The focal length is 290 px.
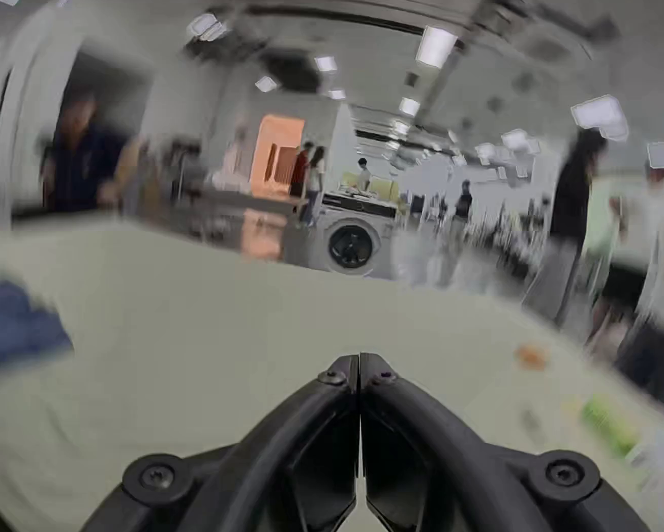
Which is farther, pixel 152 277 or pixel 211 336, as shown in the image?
pixel 152 277

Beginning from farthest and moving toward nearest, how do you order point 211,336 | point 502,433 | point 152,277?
point 152,277 > point 211,336 > point 502,433

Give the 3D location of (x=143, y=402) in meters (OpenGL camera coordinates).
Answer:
(-0.307, -0.226, -0.377)

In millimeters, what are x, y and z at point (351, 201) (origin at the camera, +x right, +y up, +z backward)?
(145, 487, -2143)

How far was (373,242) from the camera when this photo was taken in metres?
2.209

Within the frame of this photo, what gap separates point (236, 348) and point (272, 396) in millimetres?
165

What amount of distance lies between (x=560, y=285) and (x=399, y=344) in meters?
1.475

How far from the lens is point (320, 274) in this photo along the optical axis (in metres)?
1.142

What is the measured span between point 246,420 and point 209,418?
58 mm

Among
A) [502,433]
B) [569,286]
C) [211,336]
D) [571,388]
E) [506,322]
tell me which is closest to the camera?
[502,433]

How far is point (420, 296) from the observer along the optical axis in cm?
98.7

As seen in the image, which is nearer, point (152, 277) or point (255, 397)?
point (255, 397)

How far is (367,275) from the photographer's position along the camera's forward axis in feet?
7.453

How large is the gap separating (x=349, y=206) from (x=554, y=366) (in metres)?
1.821

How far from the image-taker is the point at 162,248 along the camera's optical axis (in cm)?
121.1

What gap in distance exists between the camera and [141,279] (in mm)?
839

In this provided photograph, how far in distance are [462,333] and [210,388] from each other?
1.991 feet

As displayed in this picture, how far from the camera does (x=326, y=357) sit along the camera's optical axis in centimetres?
58.6

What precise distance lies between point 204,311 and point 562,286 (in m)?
1.891

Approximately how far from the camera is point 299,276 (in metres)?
1.104

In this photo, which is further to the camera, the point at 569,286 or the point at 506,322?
the point at 569,286

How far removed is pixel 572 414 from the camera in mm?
351

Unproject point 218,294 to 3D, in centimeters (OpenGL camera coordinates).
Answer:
(-34.6, -9.0, -84.4)
